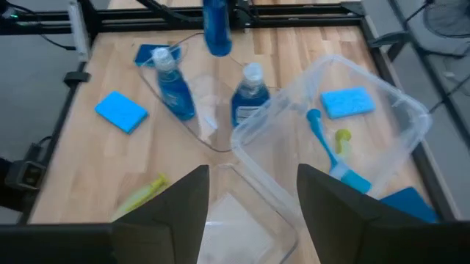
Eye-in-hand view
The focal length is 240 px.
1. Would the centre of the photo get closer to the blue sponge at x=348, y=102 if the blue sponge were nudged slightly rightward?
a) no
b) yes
a
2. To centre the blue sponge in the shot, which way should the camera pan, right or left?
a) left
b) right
b
